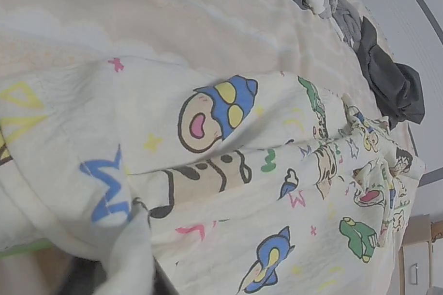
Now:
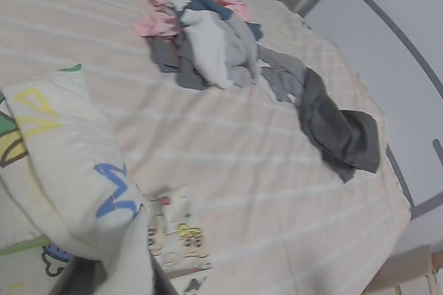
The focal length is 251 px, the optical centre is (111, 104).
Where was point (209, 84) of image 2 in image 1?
[308, 6]
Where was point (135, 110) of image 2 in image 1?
[275, 8]
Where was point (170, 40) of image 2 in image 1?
out of view
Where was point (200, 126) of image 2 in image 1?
[316, 41]
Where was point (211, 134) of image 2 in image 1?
[324, 51]
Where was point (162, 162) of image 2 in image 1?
[310, 64]
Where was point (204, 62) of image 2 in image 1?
out of view
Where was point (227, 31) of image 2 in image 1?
out of view
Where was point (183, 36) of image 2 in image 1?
out of view
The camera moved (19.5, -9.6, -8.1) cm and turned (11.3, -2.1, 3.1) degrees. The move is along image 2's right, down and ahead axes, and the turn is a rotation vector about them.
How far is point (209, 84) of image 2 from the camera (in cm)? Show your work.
Match in image 1: (308, 6)
Lens distortion: too large to triangulate
Depth ≈ 50.7 cm
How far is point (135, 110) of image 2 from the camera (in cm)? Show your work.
Match in image 1: (275, 8)
Lens distortion: too large to triangulate
Depth ≈ 39.1 cm
